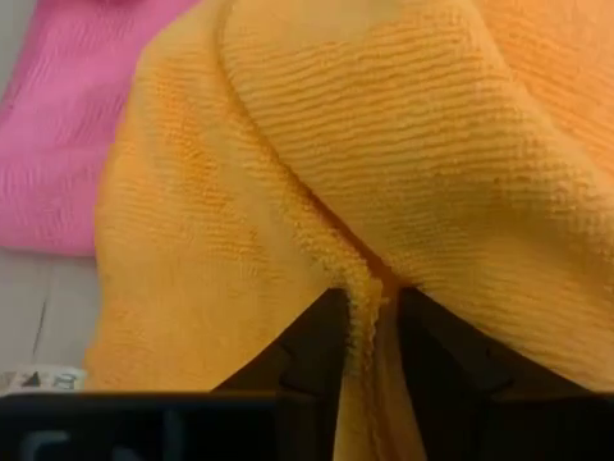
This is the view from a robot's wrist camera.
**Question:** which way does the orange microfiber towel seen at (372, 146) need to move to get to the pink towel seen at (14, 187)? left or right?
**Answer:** Left.

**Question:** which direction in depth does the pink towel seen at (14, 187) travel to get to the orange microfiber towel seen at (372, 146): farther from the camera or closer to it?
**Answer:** Closer.

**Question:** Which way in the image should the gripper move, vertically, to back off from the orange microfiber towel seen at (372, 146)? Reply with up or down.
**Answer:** Down.

